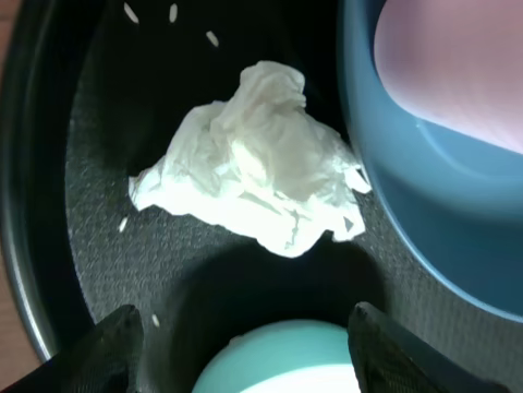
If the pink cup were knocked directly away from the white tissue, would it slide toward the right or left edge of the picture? right
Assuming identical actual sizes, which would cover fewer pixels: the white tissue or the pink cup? the white tissue
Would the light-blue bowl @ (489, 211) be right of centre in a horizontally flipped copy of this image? no
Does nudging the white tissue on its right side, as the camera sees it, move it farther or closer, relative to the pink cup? farther
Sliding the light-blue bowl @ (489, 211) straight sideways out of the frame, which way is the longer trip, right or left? left
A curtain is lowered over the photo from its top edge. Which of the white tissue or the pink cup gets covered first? the pink cup
